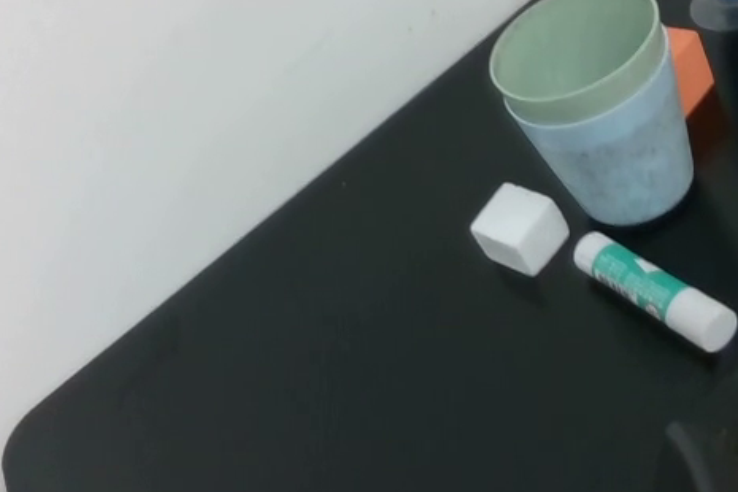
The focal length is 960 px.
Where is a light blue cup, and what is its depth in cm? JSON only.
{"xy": [619, 157], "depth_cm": 45.2}
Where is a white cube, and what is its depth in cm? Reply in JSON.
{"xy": [521, 229], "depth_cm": 49.5}
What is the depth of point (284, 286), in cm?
60.4
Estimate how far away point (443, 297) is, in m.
0.529
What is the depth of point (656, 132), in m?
0.448
